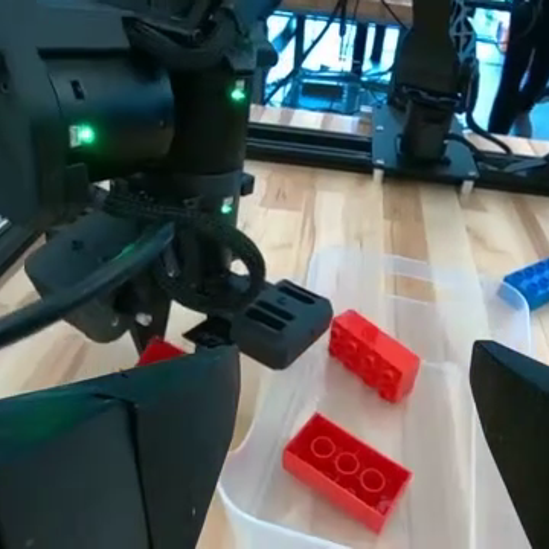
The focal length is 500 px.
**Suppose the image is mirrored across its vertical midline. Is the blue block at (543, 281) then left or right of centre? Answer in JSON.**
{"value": "left"}

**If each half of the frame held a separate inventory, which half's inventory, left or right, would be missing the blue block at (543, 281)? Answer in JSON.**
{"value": "left"}

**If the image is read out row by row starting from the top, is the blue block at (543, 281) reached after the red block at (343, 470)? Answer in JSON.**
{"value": "no"}

